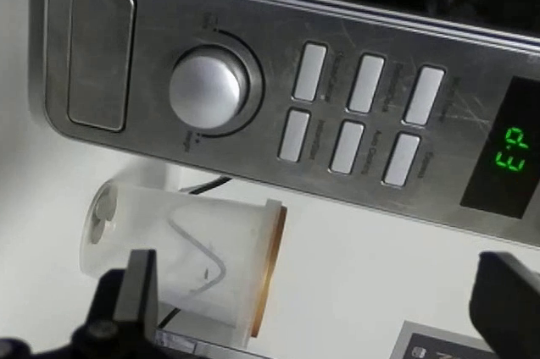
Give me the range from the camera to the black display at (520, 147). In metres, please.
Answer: 0.226 m
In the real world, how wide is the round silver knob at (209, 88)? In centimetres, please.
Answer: 3.0 cm
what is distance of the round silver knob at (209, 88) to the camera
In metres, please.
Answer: 0.232 m
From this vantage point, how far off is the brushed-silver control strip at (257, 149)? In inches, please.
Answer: 9.8 in
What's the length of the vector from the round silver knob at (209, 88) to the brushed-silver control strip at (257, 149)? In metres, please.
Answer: 0.033 m
